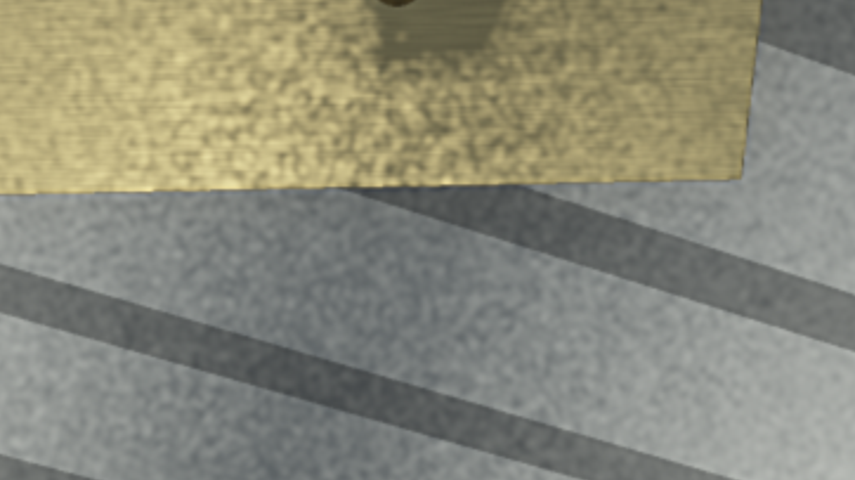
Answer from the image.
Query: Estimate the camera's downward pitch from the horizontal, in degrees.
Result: 59
